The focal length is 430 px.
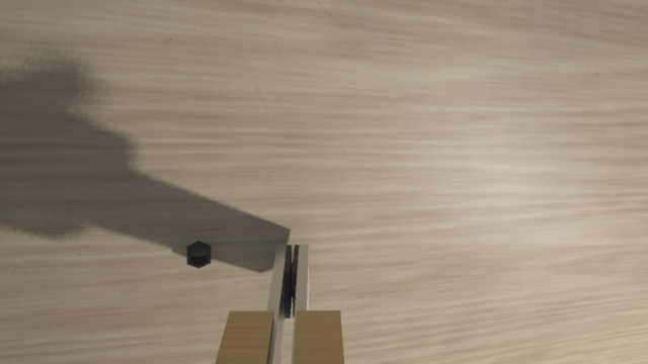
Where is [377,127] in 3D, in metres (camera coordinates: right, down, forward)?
(0.021, -0.022, 0.171)

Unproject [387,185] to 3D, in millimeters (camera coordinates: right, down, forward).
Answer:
(28, 2, 187)

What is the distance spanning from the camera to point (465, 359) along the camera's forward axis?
279 mm

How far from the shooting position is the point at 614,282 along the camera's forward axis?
0.275 m

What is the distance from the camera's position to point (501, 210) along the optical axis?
214mm

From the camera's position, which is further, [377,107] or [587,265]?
[587,265]

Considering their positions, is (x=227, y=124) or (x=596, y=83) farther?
(x=596, y=83)

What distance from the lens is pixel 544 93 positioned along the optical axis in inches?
7.18

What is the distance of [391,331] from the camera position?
24.3 cm

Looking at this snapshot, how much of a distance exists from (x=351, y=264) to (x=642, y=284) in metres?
0.214

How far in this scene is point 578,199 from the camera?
8.81 inches

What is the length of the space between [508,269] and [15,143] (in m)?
0.235

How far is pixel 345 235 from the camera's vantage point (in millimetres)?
196

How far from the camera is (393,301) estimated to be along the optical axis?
9.05 inches

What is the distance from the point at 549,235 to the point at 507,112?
0.089 meters

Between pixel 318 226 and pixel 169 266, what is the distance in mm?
65
